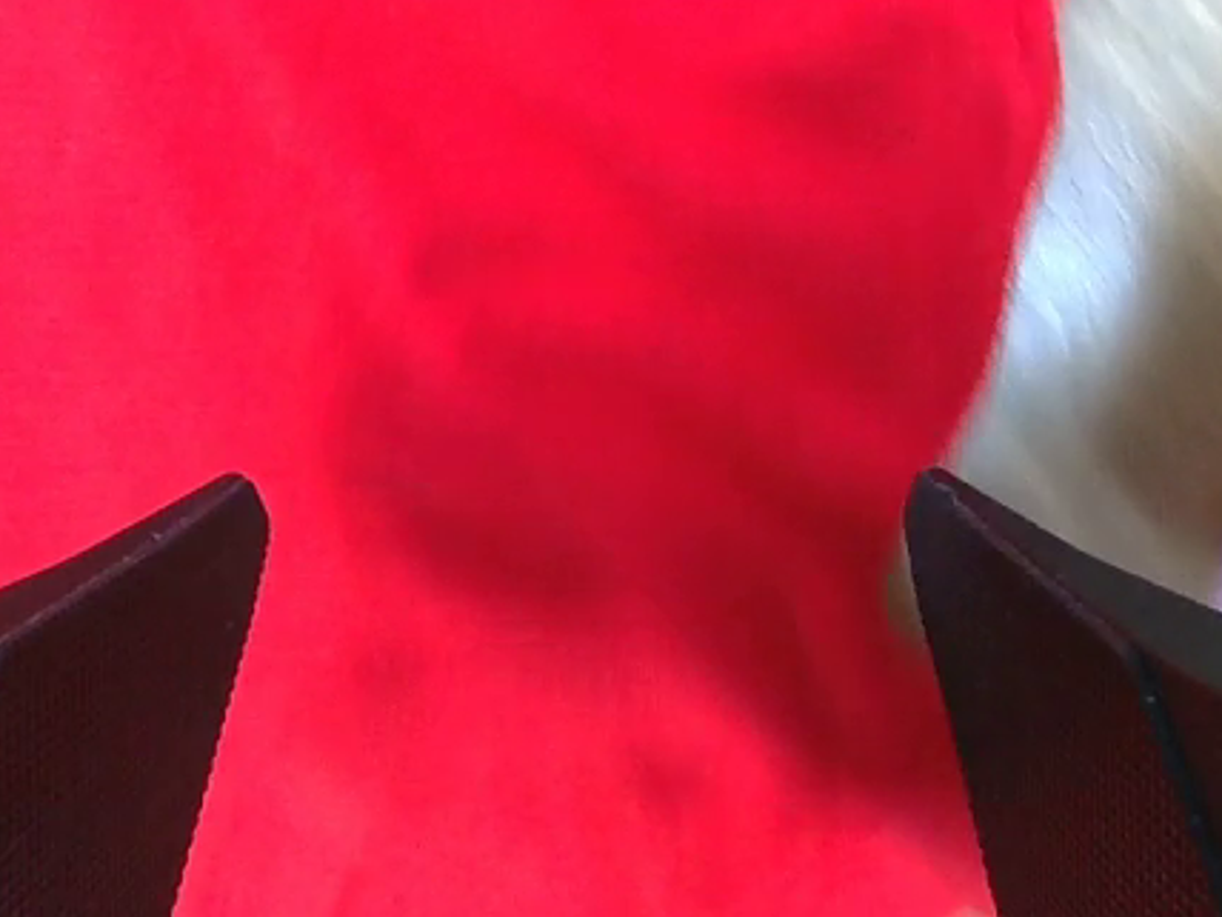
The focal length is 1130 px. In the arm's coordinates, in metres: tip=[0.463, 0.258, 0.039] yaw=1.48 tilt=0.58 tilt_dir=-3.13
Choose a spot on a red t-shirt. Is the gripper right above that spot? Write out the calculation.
Red t-shirt: pixel (463, 104)
Where the gripper would land: (587, 453)
Gap right in the image ≈ -0.016 m
Gap up in the image ≈ 0.050 m
Image right, in the arm's axes = (cos(yaw), sin(yaw)) = (cos(1.48), sin(1.48)) = (0.091, 0.996)
Image up, in the arm's axes = (-sin(yaw), cos(yaw)) = (-0.996, 0.091)
Move = gap right × image right + gap up × image up = -0.016 × (0.091, 0.996) + 0.050 × (-0.996, 0.091) = (-0.051, -0.011) m
Goal = tip + move = (0.463, 0.258) + (-0.051, -0.011) = (0.412, 0.247) m
Length of the move = √((-0.051)² + (-0.011)²) = 0.052 m
Lined up (within 0.02 m)? 0.052 ≥ 0.02, so no
